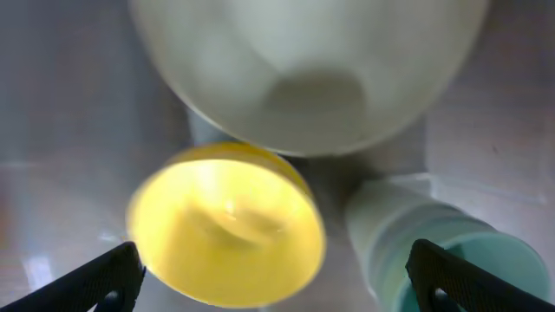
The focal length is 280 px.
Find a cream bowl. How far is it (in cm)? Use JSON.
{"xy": [303, 70], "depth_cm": 23.0}
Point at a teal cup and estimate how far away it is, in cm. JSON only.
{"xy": [503, 258], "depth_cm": 14.3}
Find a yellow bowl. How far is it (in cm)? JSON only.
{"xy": [227, 227], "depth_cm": 21.7}
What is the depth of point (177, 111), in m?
0.242
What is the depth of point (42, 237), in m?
0.259
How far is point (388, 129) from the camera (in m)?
0.189
